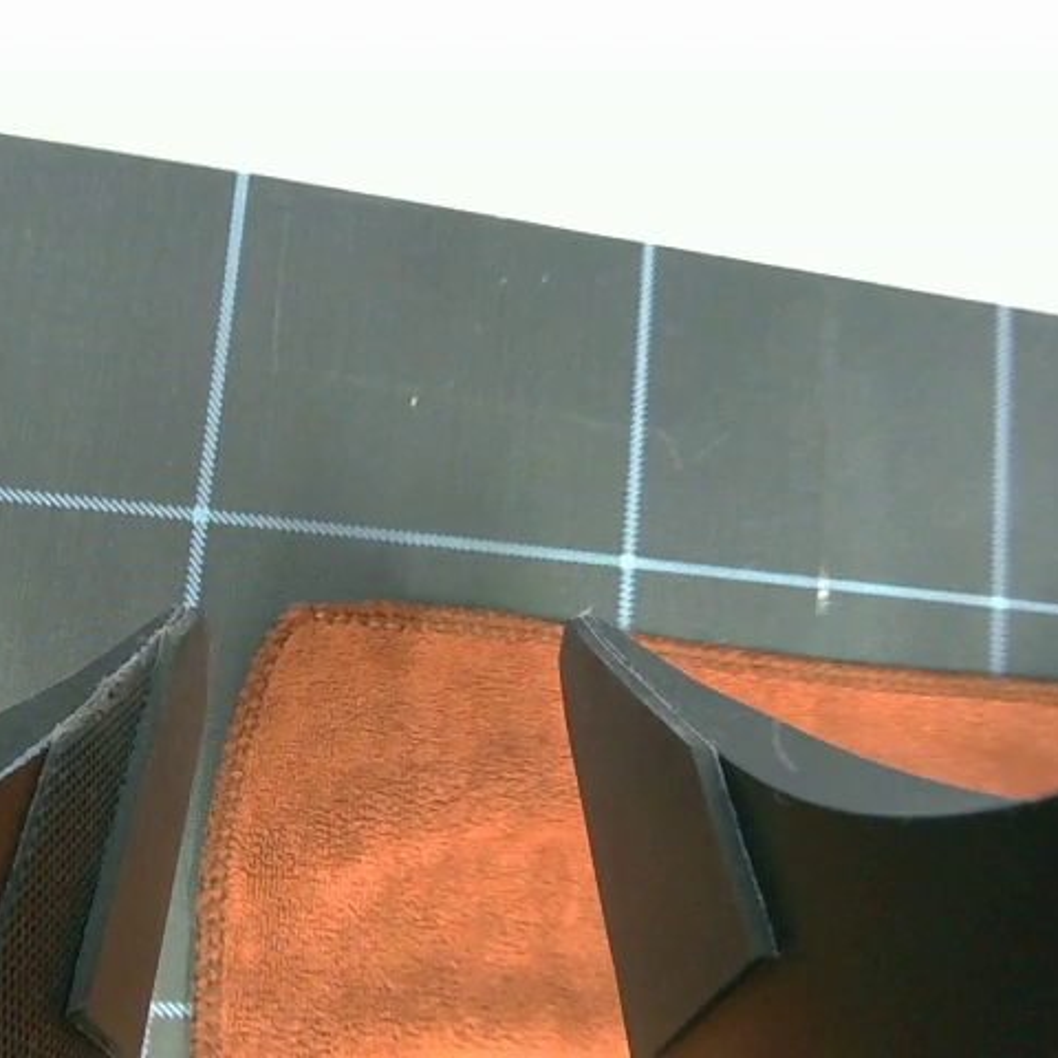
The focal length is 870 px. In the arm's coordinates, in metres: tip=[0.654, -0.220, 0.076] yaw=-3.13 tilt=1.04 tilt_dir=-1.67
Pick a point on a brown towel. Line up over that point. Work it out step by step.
Brown towel: pixel (397, 898)
Where the gripper would land: (344, 646)
Gap right in the picture ~ 0.013 m
Gap up in the picture ~ -0.056 m
Picture right, in the arm's axes = (cos(yaw), sin(yaw)) = (cos(-3.13), sin(-3.13)) = (-1.000, -0.012)
Picture up, in the arm's axes = (-sin(yaw), cos(yaw)) = (0.012, -1.000)
Move = gap right * picture right + gap up * picture up = 0.013 * (-1.000, -0.012) + (-0.056) * (0.012, -1.000) = (-0.014, 0.056) m
New position = tip + move = (0.654, -0.220) + (-0.014, 0.056) = (0.640, -0.164) m
Distance to move = sqrt((-0.014)**2 + 0.056**2) = 0.058 m
Lined up before the move (within 0.02 m)? 0.058 >= 0.02, so no
